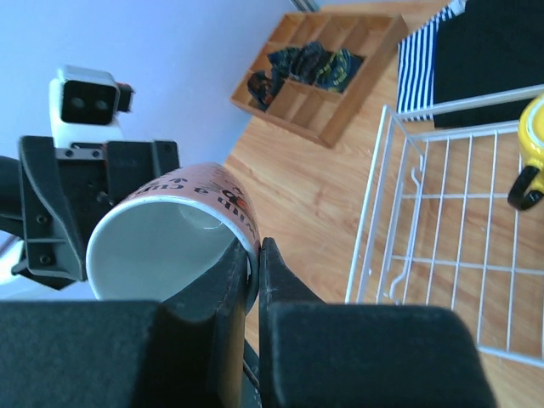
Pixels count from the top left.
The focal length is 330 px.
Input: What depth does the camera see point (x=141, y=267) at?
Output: ~156 millimeters
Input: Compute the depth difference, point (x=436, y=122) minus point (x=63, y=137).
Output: ~214 millimeters
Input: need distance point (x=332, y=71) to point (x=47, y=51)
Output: ~530 millimeters
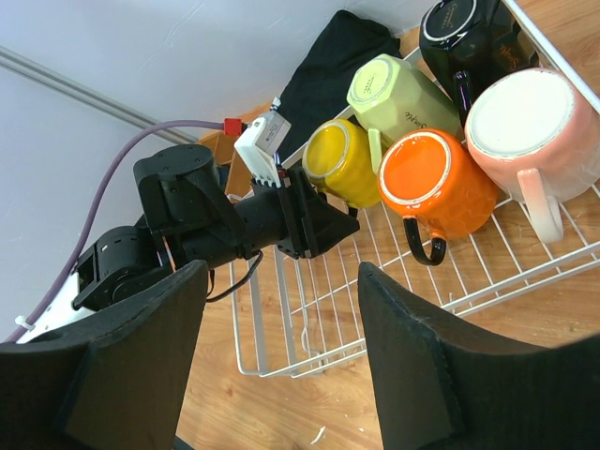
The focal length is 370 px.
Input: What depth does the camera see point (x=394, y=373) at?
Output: ~94 millimeters
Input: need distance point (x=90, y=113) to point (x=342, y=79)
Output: ~657 millimeters
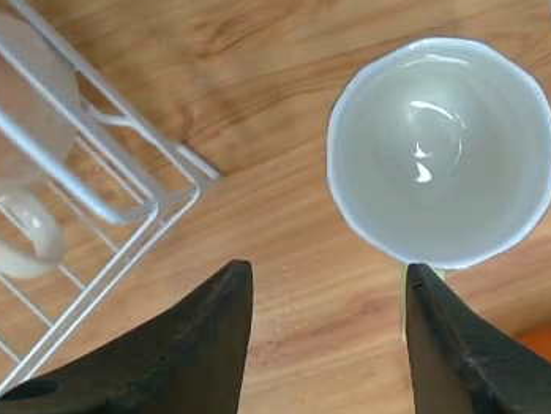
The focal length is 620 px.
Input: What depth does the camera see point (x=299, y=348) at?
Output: ~350 millimeters
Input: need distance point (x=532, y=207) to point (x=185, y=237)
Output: ~201 millimeters
